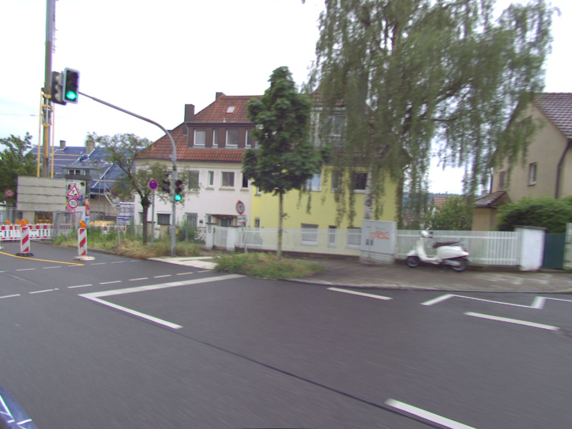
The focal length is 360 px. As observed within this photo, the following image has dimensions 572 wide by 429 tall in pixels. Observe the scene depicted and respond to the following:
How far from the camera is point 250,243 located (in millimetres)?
16416

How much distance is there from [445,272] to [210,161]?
718 inches

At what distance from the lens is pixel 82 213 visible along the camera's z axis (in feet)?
73.4

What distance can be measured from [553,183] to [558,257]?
6.88m

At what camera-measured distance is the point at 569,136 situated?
1464 cm

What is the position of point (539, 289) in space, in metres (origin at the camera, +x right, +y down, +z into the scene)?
(5.98, 1.73, 8.57)

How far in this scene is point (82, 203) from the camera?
879 inches

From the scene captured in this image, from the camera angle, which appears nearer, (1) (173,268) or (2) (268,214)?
(1) (173,268)

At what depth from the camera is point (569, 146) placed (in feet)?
47.9

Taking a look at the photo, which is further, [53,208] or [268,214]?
[53,208]

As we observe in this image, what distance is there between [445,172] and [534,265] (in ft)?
18.6

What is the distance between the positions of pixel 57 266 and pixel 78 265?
151 centimetres

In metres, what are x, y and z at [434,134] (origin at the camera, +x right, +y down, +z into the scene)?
(3.89, -2.05, 9.44)

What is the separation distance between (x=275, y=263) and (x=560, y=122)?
14329 millimetres

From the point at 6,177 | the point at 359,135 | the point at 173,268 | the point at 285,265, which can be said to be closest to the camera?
the point at 285,265

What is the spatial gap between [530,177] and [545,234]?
9.68m

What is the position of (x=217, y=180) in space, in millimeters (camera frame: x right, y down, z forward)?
(-4858, -2318, 25025)

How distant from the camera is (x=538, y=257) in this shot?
10.4m

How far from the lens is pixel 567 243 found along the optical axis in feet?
34.5

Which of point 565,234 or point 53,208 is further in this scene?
point 53,208

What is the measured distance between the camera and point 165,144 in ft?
87.9

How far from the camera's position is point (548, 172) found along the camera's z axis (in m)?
16.4

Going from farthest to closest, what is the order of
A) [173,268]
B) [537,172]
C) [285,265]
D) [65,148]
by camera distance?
[65,148]
[537,172]
[173,268]
[285,265]
